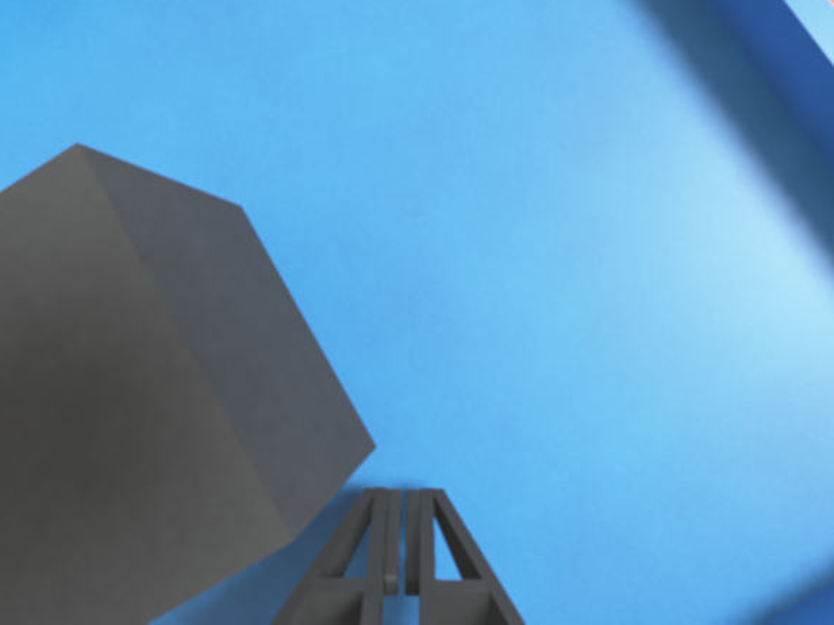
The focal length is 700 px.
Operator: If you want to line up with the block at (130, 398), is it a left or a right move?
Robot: left
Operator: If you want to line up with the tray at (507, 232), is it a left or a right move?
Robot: right
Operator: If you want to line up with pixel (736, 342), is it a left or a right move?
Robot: right
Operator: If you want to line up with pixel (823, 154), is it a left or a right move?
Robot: right
